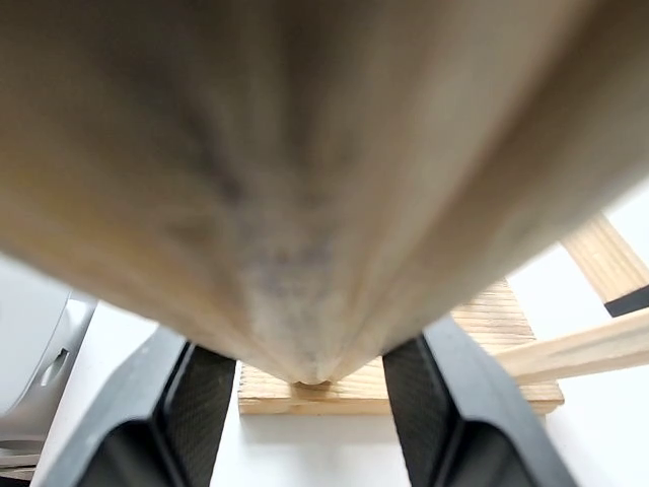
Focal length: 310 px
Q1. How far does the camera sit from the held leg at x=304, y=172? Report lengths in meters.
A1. 0.034 m.

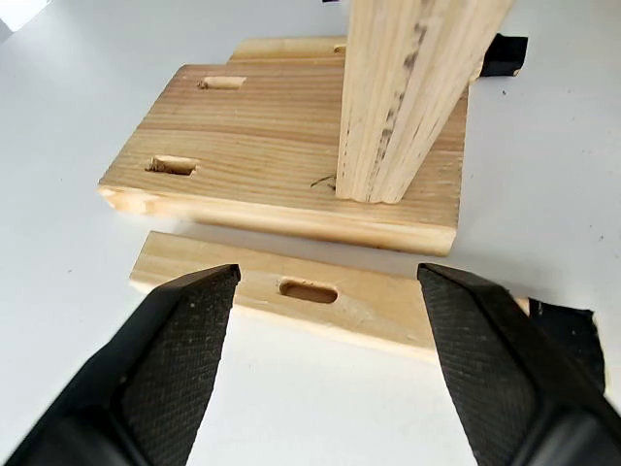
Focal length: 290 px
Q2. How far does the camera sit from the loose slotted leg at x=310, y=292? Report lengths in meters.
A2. 0.158 m.

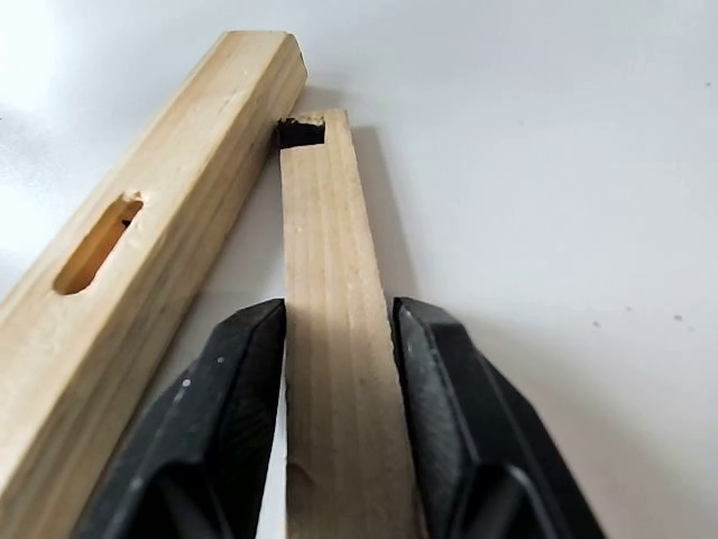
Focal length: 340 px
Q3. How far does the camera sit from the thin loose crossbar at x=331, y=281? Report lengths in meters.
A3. 0.100 m.

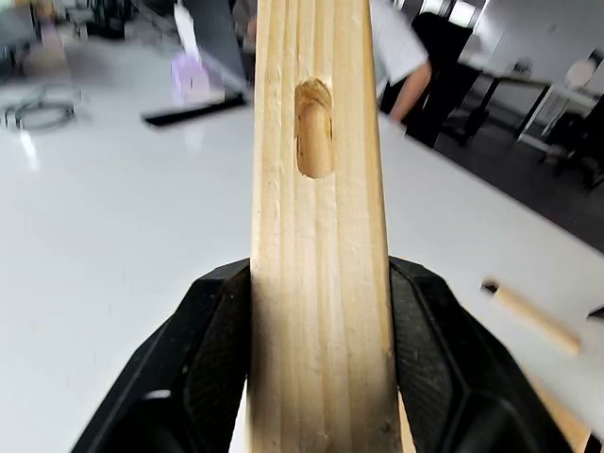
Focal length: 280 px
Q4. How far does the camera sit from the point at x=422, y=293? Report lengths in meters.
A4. 0.069 m.

